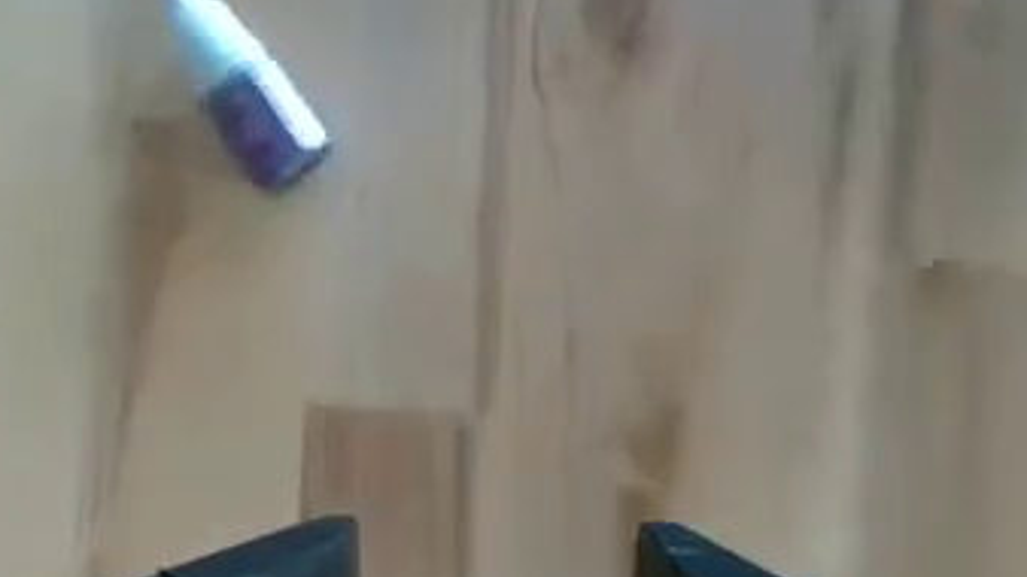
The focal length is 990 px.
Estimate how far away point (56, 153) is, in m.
0.232
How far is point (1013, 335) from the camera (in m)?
0.245
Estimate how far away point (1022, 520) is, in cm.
24.9
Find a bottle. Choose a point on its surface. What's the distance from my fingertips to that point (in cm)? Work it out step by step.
Where the fingertips would meet: pixel (508, 562), depth ≈ 10.9 cm
Bottle: pixel (247, 77), depth ≈ 22.4 cm
Ahead = object depth - fingertip depth = 22.4 - 10.9 = 11.5 cm
Right of the fingertips ≈ -4.8 cm
Down from the fingertips ≈ -9.0 cm
Distance = √(ahead² + right² + down²) = √(11.5² + (-4.8)² + (-9.0)²) = 15.4 cm
